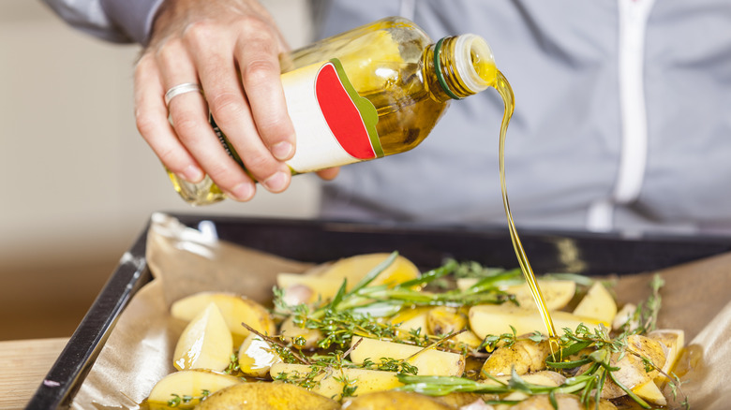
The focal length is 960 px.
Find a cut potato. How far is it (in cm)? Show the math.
Position in the image: (519, 320)
Opposite edges: (469, 318), (600, 322)
Span in pixels = sqrt((600 - 469)^2 + (322 - 318)^2) = 131 px
Physical span: about 8.0 cm
Distance from the camera = focal length * physical span / span in pixels = 960 * 8.0 / 131 = 58.6 cm
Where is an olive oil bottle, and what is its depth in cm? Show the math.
Position in the image: (368, 95)
Opposite edges: (171, 180), (486, 45)
Span in pixels = sqrt((486 - 171)^2 + (180 - 45)^2) = 343 px
Physical span: about 19.8 cm
Distance from the camera = focal length * physical span / span in pixels = 960 * 19.8 / 343 = 55.4 cm
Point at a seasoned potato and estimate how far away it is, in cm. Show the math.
Position in the image: (339, 377)
Opposite edges: (270, 372), (402, 385)
Span in pixels = sqrt((402 - 270)^2 + (385 - 372)^2) = 133 px
Physical span: about 7.3 cm
Distance from the camera = focal length * physical span / span in pixels = 960 * 7.3 / 133 = 52.7 cm
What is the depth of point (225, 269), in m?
0.71
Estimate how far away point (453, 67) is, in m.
0.54
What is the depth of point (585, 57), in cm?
77.1
